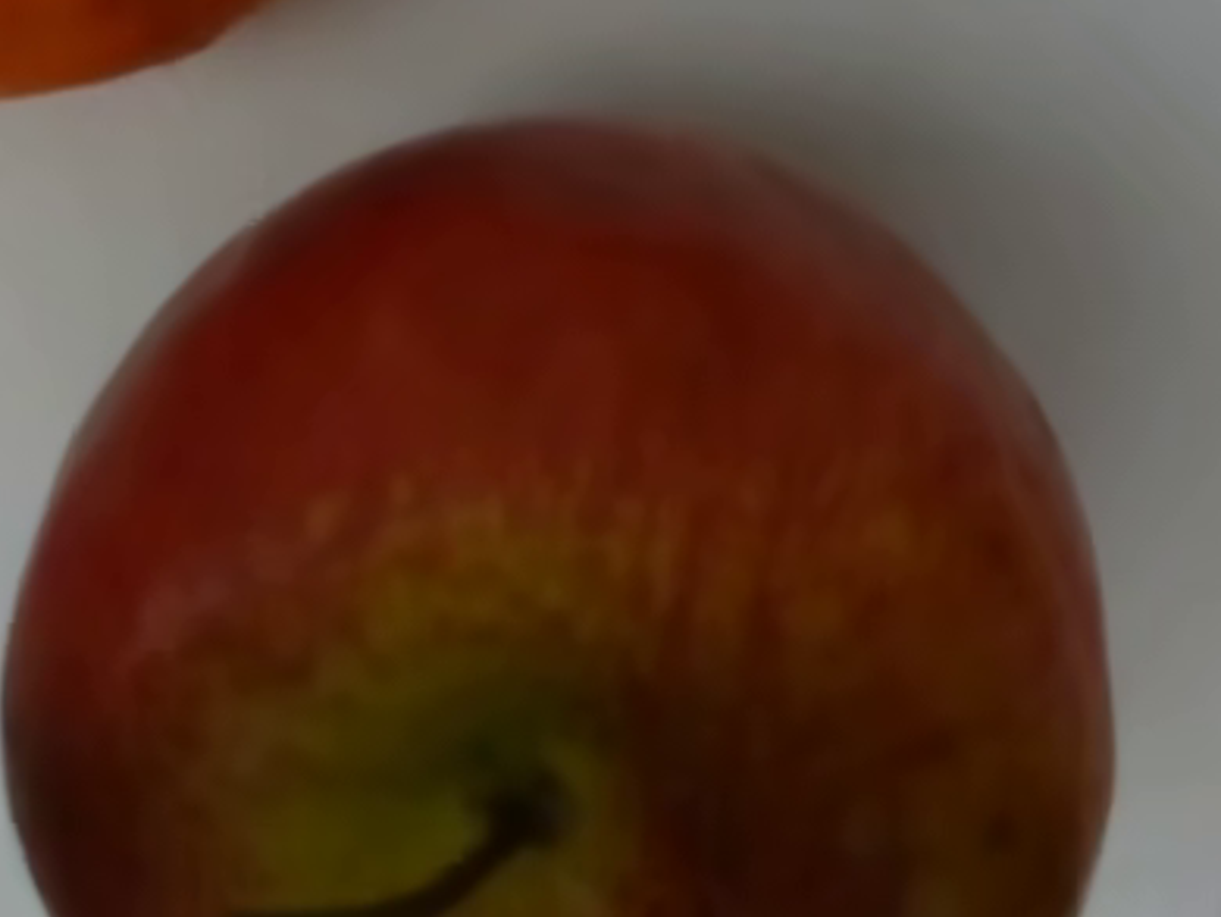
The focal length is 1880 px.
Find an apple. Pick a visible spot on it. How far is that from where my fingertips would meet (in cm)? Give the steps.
Where the fingertips would meet: at (550, 868), depth ≈ 12.0 cm
Apple: at (555, 677), depth ≈ 11.7 cm
Ahead = object depth - fingertip depth = 11.7 - 12.0 = -0.3 cm
Right of the fingertips ≈ 0.0 cm
Down from the fingertips ≈ -1.3 cm
Straight-line distance = sqrt(ahead^2 + right^2 + down^2) = sqrt((-0.3)^2 + 0.0^2 + (-1.3)^2) = 1.3 cm
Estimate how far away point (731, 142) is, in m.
0.182
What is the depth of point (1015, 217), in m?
0.181
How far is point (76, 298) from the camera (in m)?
0.192
